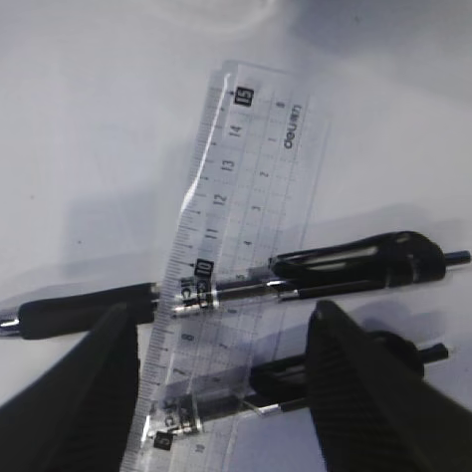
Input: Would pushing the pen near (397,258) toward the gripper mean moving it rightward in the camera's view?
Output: no
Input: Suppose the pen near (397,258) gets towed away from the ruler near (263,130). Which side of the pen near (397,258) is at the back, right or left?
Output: left
